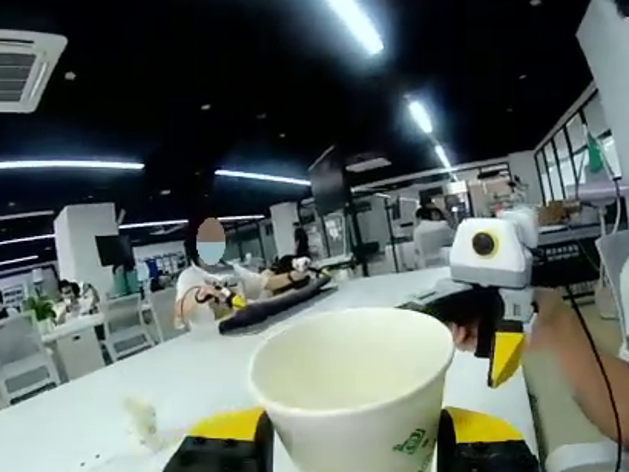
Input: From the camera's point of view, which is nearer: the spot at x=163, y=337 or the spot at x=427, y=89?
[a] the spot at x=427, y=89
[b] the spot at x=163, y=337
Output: [b] the spot at x=163, y=337
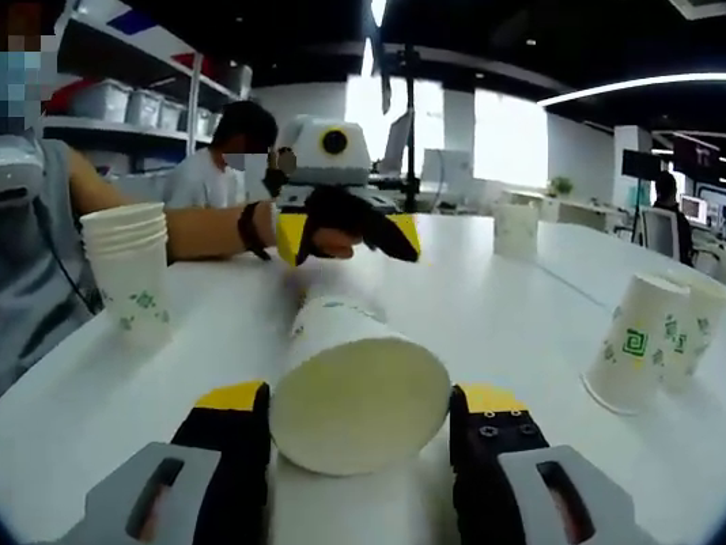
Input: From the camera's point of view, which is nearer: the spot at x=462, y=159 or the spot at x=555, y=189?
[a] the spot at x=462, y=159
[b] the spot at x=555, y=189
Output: [b] the spot at x=555, y=189
